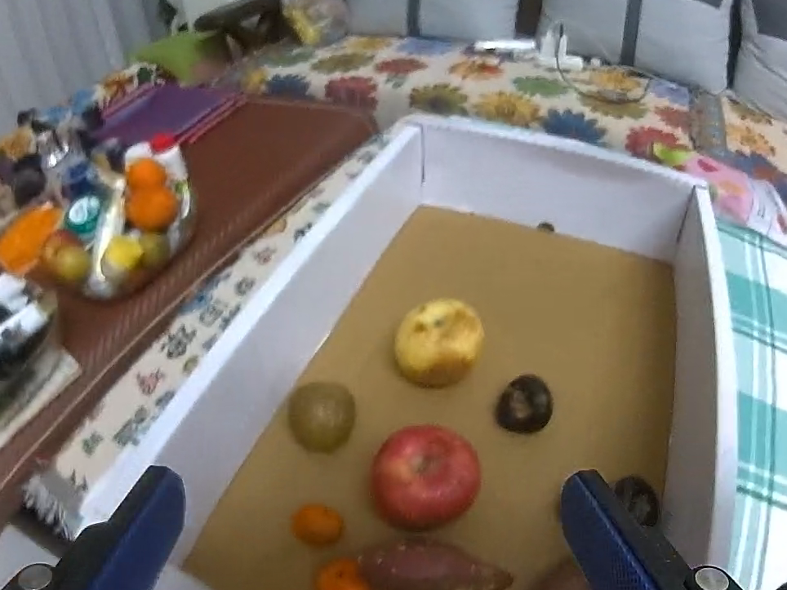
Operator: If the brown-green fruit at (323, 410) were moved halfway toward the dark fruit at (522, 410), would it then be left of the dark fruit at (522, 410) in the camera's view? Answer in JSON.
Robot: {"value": "yes"}
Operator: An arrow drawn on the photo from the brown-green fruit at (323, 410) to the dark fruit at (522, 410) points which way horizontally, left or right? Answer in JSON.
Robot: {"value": "right"}
